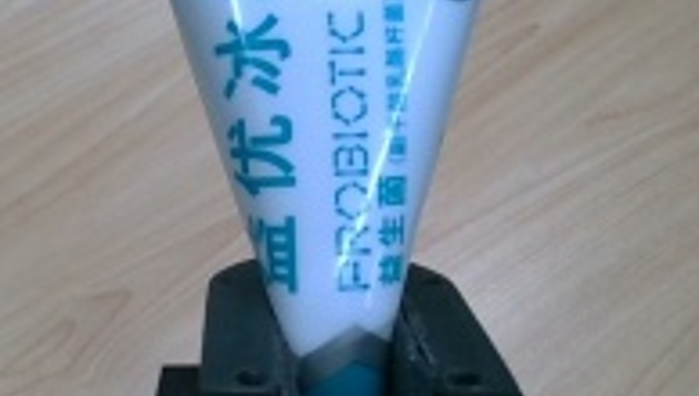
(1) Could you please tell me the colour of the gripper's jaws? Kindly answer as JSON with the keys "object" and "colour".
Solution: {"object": "gripper jaws", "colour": "black"}
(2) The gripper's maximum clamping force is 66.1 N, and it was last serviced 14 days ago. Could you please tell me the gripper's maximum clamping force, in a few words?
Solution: 66.1 N
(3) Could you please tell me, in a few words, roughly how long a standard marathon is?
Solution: About 42.2 kilometres
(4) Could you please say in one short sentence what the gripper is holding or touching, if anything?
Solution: The gripper is holding a white tube with teal lettering.
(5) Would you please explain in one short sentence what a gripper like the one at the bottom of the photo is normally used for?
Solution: It is normally used for grasping and holding objects.
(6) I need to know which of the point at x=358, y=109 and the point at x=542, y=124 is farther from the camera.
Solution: The point at x=542, y=124
